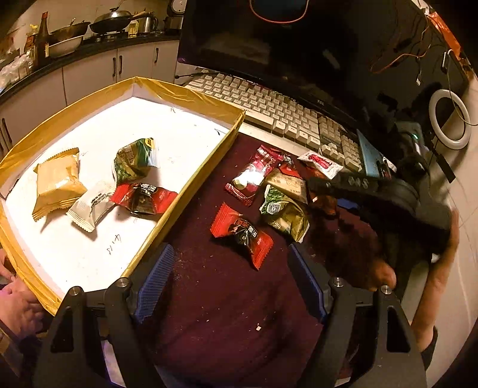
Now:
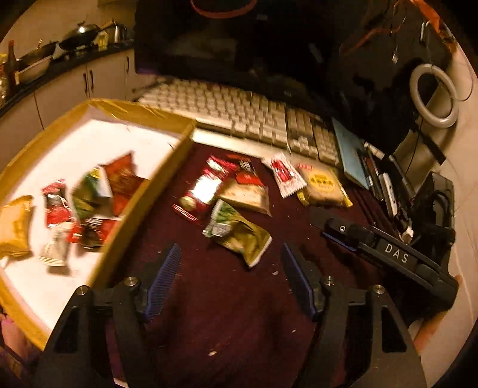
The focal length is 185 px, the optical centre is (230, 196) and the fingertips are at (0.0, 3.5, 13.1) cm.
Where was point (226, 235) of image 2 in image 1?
[277, 214]
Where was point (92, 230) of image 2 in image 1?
[144, 195]
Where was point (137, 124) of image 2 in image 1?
[182, 107]
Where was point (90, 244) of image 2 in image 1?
[137, 210]
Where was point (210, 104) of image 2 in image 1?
[253, 101]
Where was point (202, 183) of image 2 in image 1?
[252, 167]
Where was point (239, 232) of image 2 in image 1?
[288, 212]
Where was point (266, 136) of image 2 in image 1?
[302, 137]
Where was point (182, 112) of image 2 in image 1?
[230, 103]
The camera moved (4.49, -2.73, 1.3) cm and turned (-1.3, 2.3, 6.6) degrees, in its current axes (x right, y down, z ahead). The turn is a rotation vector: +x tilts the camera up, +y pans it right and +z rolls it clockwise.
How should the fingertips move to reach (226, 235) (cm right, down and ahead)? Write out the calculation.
Match in image 1: (277, 214)
Lens distortion: small
Corrected for the turn = (277, 214) rotated by (1.3, -2.3, -6.6) degrees = (271, 205)
Parallax in x = 271 - 226 = 45 px
Pixels from centre = 271 - 230 = 41 px
Depth = (focal length × move right - pixels from centre × move ahead) / parallax = (185 × 4.49 - 41 × 1.3) / 45 = (830.65 - 53.3) / 45 = 777.35 / 45 = 17.3 cm
Right of the camera ≈ -0.4 cm
Down from the camera ≈ 3.8 cm
Offset = (right, down, depth) - fingertips = (-0.4, 3.8, 17.3) - (0.0, 3.5, 13.1) = (-0.4, 0.3, 4.2) cm
Between the fingers? no
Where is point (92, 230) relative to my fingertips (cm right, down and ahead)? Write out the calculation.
Match in image 1: (144, 195)
Lens distortion: too large to triangulate
Depth ≈ 12.8 cm
Right of the camera ≈ -12.2 cm
Down from the camera ≈ 3.0 cm
Offset = (right, down, depth) - fingertips = (-12.2, 3.0, 12.8) - (0.0, 3.5, 13.1) = (-12.2, -0.5, -0.3) cm
Between the fingers? no
